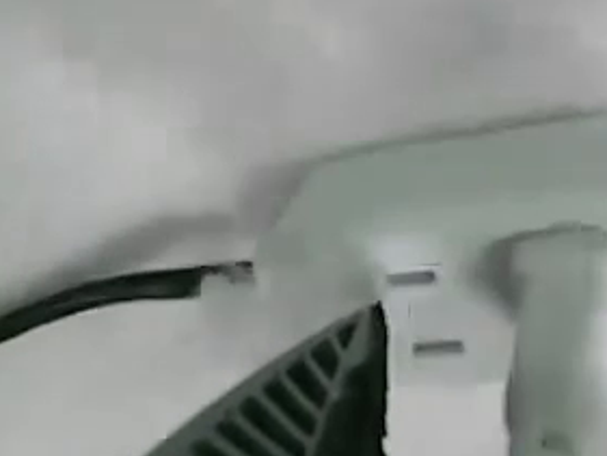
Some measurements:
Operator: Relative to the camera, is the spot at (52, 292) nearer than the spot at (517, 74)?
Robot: no
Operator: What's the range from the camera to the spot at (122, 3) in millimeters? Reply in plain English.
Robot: The z-distance from the camera to the spot at (122, 3) is 144 mm.
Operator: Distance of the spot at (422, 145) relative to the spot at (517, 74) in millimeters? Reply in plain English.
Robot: A straight line from the spot at (517, 74) to the spot at (422, 145) would be 17 mm long.
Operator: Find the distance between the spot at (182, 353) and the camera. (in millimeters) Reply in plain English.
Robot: The distance between the lens and the spot at (182, 353) is 178 mm.
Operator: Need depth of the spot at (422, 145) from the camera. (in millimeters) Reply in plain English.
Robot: From where the picture was taken, the spot at (422, 145) is about 141 mm away.
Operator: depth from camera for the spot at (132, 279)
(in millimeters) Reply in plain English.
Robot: The spot at (132, 279) is at a depth of 164 mm.
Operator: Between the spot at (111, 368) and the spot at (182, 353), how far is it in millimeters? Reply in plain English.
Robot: The estimated distance from the spot at (111, 368) to the spot at (182, 353) is 15 mm.
